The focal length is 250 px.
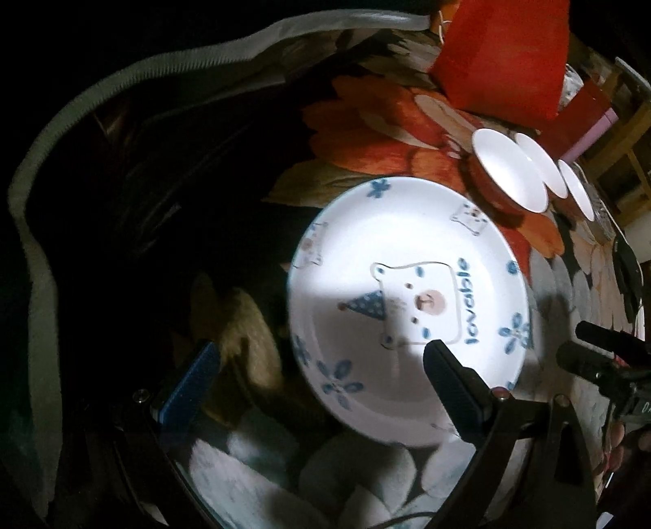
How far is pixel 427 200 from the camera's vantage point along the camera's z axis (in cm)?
17.7

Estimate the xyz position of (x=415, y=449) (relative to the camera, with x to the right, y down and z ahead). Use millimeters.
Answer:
(68, 133, 144)

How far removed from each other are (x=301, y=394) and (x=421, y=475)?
121 mm

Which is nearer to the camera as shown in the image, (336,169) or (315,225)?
(315,225)

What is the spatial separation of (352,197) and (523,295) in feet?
0.51

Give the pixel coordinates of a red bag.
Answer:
(501, 53)

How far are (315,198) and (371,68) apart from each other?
0.920 ft

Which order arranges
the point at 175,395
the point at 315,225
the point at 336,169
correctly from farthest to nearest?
1. the point at 336,169
2. the point at 315,225
3. the point at 175,395

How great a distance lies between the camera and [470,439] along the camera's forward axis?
6.0 cm

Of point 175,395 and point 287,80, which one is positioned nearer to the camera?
point 175,395

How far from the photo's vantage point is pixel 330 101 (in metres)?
0.24

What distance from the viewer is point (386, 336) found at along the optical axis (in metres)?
0.16

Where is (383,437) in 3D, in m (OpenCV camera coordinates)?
(0.033, 0.091, 0.114)

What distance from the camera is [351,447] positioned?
14.1cm

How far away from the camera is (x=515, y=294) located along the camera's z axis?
0.524ft

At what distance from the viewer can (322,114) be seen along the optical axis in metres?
0.23

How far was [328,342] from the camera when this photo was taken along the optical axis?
0.15 meters

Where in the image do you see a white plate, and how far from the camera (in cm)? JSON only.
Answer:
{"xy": [407, 252], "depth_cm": 18.1}
